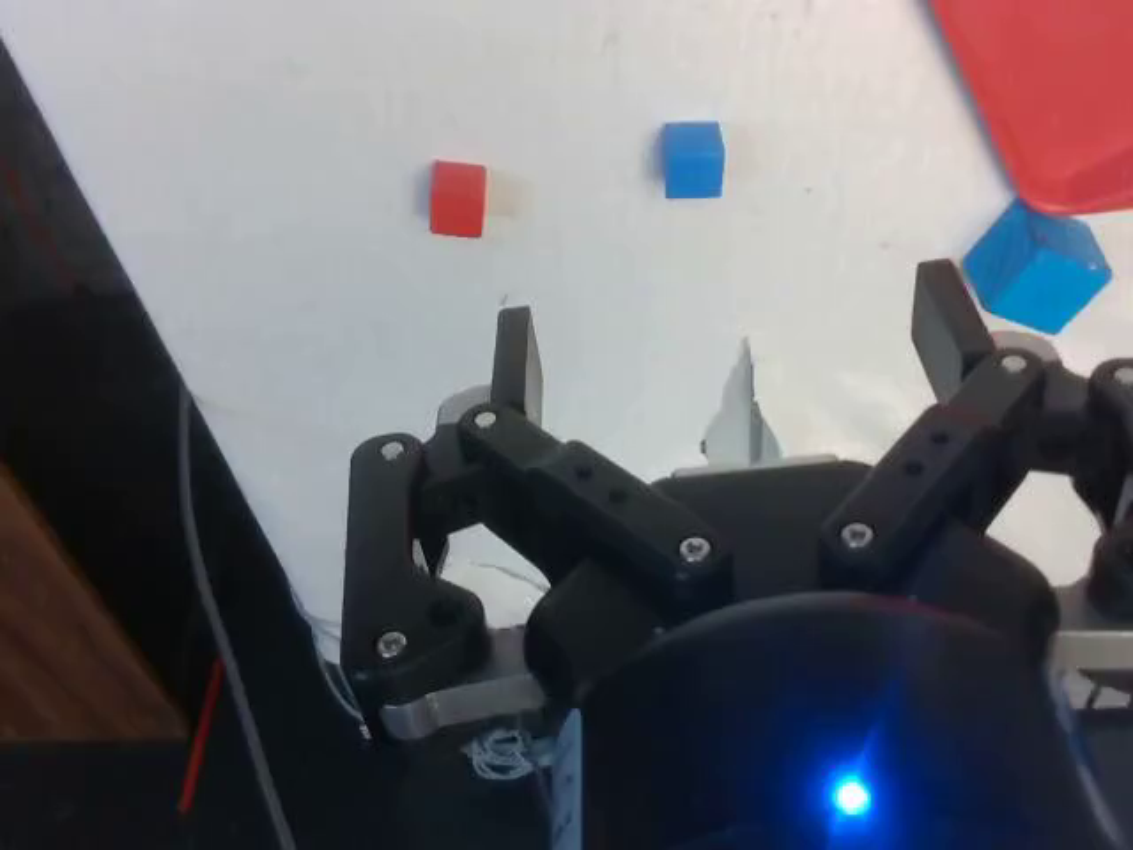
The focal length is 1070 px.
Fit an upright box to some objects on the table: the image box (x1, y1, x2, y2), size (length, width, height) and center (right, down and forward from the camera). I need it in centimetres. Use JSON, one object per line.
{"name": "small blue cube", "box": [660, 122, 726, 198], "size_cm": [3.2, 2.7, 2.8], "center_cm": [6.6, -14.1, 57.6]}
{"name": "small red cube", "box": [430, 161, 487, 237], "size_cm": [3.0, 2.7, 3.0], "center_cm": [-5.9, -12.5, 59.6]}

